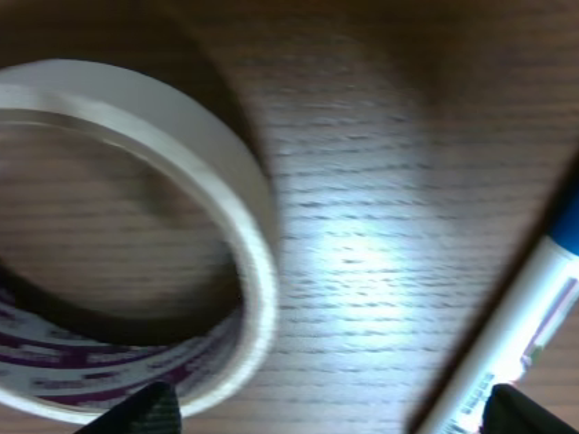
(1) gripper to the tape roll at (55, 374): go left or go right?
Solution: left
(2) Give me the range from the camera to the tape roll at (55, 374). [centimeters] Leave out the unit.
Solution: 12.2
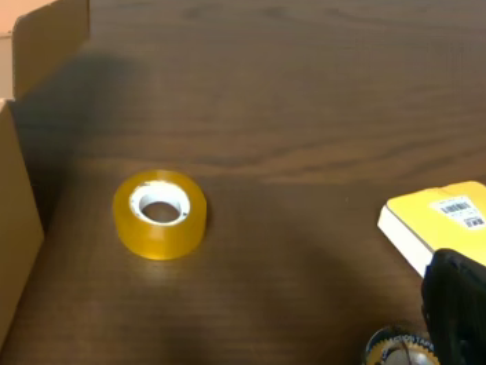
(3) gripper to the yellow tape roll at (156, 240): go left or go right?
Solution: left
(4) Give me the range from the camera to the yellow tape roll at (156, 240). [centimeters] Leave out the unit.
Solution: 24.9
